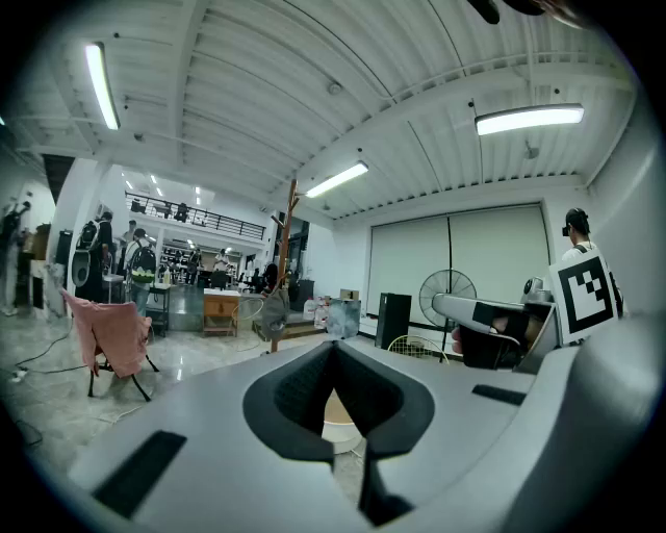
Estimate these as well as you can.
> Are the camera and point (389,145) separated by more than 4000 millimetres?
No
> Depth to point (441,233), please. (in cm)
313.8 centimetres from the camera.
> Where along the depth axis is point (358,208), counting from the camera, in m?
Its depth is about 4.206 metres.
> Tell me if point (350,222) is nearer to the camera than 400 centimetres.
No
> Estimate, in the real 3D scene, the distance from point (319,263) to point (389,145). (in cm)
Just about 428.3 centimetres.
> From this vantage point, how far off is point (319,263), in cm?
About 562.7 centimetres from the camera.
